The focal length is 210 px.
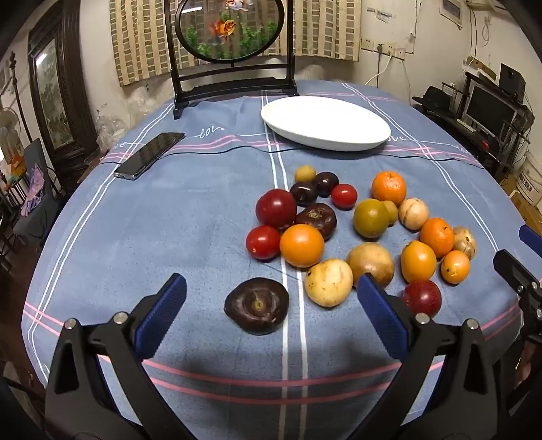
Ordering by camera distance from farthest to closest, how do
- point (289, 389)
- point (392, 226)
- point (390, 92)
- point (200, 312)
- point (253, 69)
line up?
point (390, 92) > point (253, 69) > point (392, 226) > point (200, 312) > point (289, 389)

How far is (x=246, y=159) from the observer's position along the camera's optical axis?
1.005 ft

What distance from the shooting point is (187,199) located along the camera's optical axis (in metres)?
0.250

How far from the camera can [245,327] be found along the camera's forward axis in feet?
0.441

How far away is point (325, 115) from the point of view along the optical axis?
0.419 metres

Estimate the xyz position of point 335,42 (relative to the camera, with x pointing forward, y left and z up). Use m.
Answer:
(0.794, -0.348, 0.928)

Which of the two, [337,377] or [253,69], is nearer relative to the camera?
[337,377]

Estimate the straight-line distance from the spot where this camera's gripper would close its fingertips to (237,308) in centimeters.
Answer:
4.1

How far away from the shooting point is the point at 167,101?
23.38 inches

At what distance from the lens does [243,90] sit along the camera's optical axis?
53.3cm

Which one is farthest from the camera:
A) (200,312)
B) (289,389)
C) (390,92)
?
(390,92)

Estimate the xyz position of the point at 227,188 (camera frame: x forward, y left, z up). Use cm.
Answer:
(26.2, 5.5, 3.4)

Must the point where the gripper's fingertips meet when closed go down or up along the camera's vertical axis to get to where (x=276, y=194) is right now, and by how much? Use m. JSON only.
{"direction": "up", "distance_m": 0.054}

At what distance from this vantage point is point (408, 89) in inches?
40.20

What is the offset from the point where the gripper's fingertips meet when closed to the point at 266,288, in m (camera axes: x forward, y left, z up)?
(0.019, 0.003, -0.020)

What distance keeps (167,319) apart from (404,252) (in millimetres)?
190

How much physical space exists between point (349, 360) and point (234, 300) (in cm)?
9.9

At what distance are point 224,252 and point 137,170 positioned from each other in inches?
9.33

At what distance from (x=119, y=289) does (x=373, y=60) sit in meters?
1.521

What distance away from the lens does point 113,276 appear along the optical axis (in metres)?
0.172

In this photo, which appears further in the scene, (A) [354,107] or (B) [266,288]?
(A) [354,107]

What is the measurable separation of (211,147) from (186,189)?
0.112 meters

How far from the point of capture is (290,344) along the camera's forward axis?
134 mm

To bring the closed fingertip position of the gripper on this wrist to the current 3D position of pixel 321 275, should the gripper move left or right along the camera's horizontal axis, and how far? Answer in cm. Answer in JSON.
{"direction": "right", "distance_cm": 3.7}

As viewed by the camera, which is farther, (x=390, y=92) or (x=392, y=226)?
(x=390, y=92)

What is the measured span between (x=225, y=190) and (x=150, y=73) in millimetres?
1180

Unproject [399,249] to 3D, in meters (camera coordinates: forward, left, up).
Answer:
(0.190, -0.137, -0.037)
